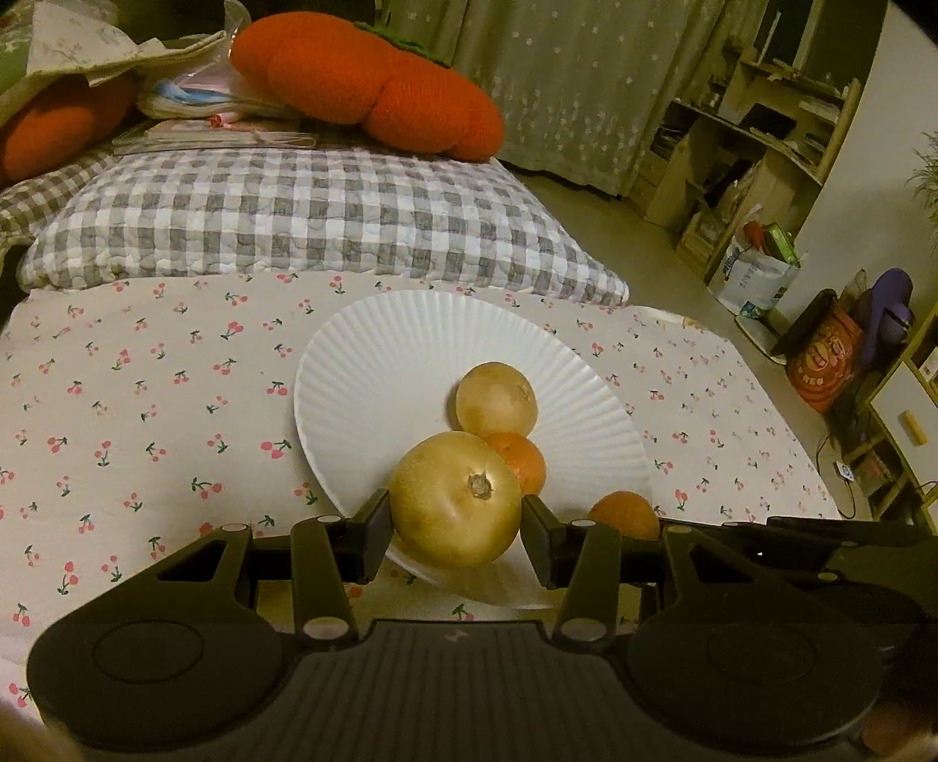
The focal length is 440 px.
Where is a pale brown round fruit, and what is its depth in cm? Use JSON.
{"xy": [454, 490], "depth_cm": 13.5}
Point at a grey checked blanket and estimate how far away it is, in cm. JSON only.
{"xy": [220, 210], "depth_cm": 29.0}
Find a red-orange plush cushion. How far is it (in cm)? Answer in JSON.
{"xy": [337, 72], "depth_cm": 31.8}
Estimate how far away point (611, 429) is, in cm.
27.2
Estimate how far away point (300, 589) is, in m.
0.070
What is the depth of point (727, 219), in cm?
141.3
